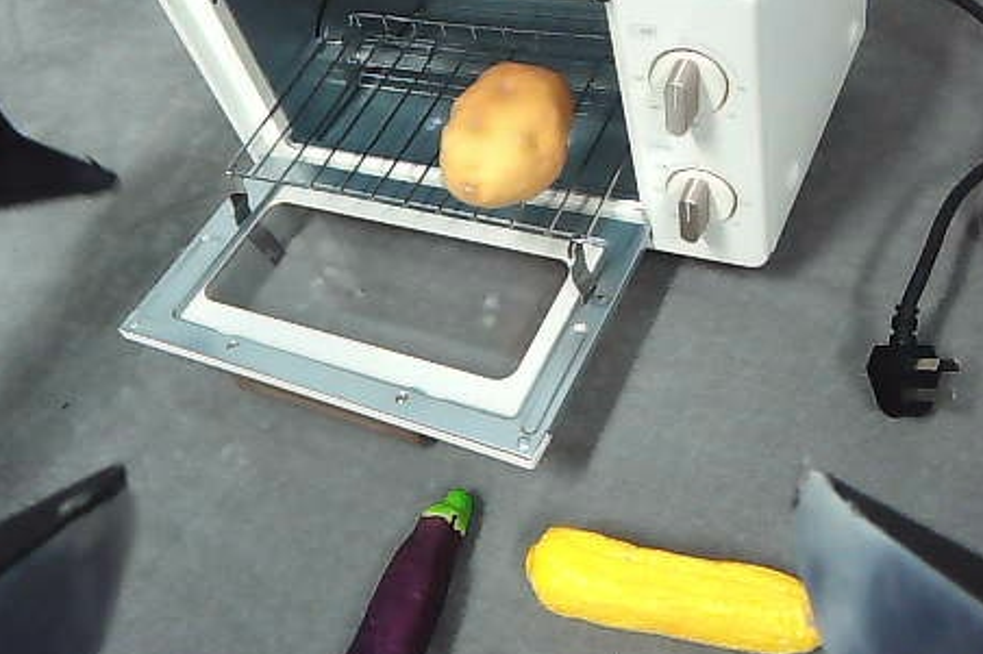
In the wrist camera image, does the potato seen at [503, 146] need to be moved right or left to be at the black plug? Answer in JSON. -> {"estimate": "right"}
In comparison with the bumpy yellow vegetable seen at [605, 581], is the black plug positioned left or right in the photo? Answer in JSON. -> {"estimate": "right"}
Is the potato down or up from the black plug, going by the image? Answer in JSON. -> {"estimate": "up"}
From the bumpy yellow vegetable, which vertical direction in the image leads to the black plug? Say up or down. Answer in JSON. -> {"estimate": "up"}
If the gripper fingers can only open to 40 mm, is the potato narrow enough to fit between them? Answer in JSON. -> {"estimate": false}
